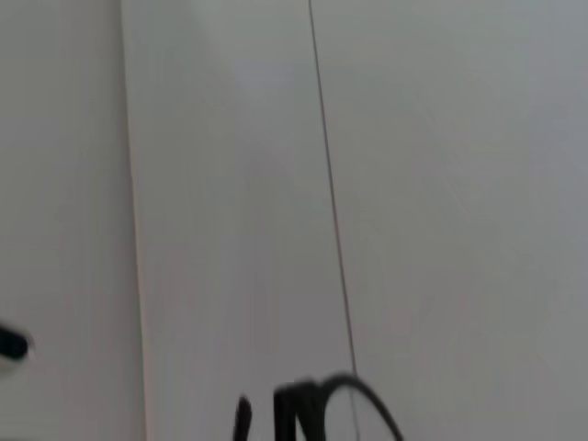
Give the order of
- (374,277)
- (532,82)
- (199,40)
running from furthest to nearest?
(199,40) → (374,277) → (532,82)

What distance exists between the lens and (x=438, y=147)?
1.350 feet

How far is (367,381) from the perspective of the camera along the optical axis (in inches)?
18.10

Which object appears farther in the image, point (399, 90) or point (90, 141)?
point (90, 141)

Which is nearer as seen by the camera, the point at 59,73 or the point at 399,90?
the point at 399,90

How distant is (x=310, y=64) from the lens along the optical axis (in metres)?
0.497

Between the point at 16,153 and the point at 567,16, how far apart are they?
59.5 cm

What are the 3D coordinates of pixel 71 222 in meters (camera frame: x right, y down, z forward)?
(-0.285, 0.001, 0.698)

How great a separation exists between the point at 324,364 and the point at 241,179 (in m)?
0.206

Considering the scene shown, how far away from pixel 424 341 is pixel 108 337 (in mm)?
447

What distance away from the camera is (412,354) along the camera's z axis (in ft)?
1.404

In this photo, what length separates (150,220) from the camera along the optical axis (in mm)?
713

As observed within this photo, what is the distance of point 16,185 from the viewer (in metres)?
0.662

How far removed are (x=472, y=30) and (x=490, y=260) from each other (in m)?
0.161

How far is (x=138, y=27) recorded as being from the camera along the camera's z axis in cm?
70.1

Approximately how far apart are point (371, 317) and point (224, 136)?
25.6 cm

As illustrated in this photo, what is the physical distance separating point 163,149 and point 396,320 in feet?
1.251

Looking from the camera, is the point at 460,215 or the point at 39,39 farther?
the point at 39,39

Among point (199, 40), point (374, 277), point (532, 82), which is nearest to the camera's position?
point (532, 82)

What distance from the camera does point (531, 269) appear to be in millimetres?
368

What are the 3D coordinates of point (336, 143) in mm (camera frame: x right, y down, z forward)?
(32, -68, 479)

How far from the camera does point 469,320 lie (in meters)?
0.395

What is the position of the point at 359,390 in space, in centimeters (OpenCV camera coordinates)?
(5.0, 14.0, 46.6)
